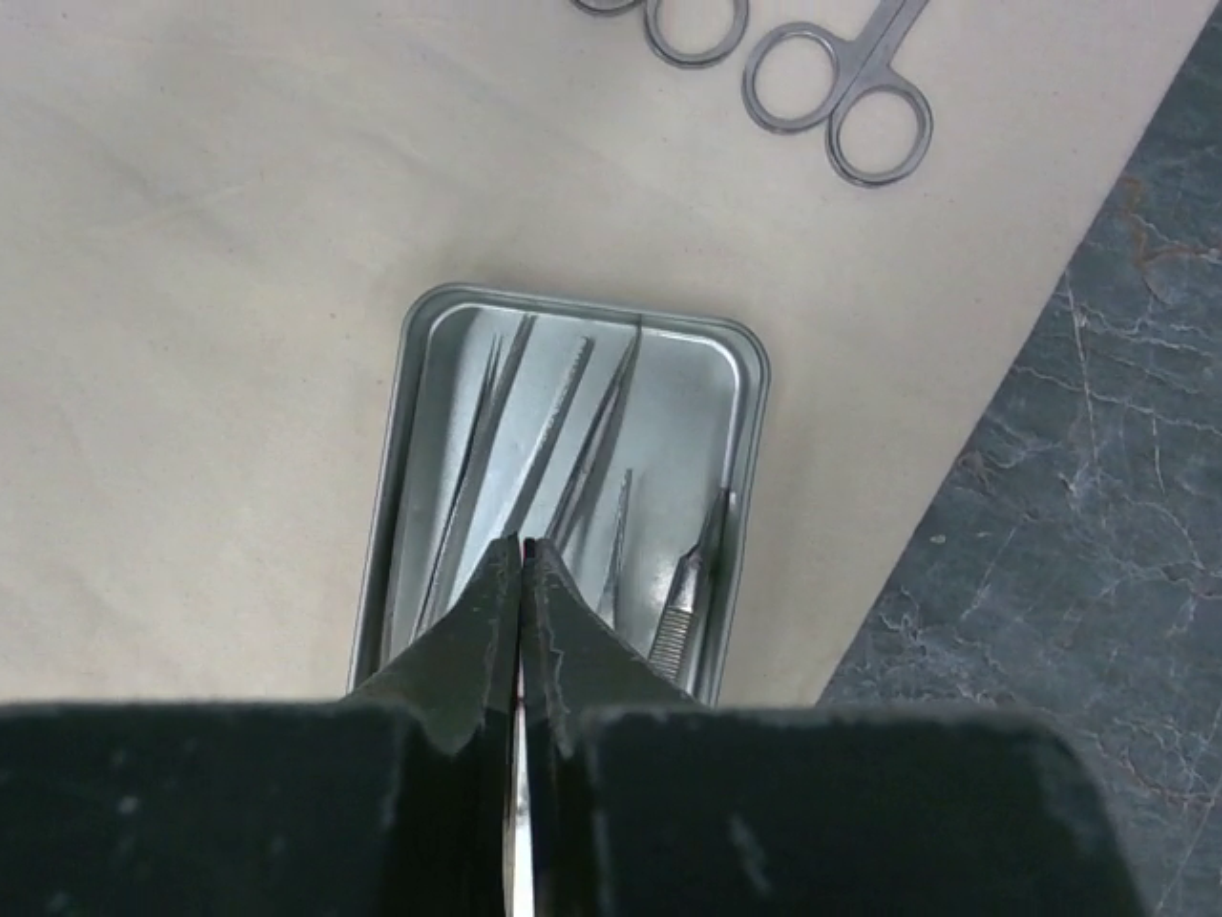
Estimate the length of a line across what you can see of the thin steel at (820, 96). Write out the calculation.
Real size ≈ 4.5 cm
Opposite edges: (743, 100), (919, 91)
Size in the image = √((919 - 743)² + (100 - 91)²) = 176 px
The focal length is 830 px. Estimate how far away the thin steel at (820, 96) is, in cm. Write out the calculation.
Depth = focal length × real size / size in the image = 830 × 4.5 / 176 = 21.2 cm
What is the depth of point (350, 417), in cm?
22.5
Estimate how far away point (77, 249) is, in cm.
22.4
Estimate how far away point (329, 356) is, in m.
0.224
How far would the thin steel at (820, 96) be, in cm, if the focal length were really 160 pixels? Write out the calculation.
Depth = focal length × real size / size in the image = 160 × 4.5 / 176 = 4.1 cm
